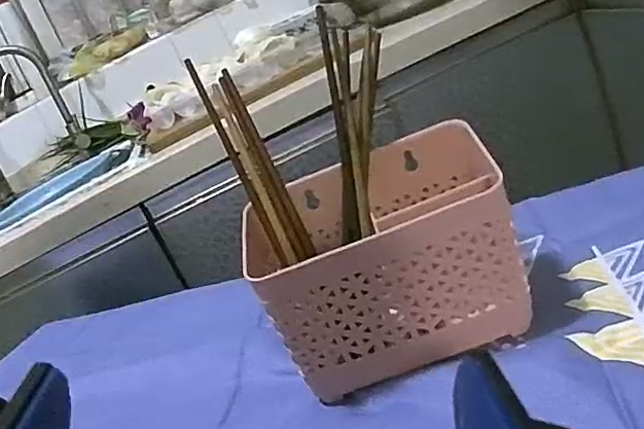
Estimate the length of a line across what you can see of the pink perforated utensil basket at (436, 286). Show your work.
Physical span ≈ 15.6 cm
Opposite edges: (264, 307), (511, 217)
Apparent span = √((511 − 264)² + (307 − 217)²) = 263 px
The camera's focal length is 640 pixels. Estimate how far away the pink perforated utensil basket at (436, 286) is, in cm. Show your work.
Depth = focal length × physical span ÷ apparent span = 640 × 15.6 ÷ 263 = 38.0 cm
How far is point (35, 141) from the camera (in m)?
1.353
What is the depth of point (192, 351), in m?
0.552
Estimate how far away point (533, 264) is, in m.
0.444
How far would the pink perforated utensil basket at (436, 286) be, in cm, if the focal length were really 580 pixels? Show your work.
Depth = focal length × physical span ÷ apparent span = 580 × 15.6 ÷ 263 = 34.4 cm
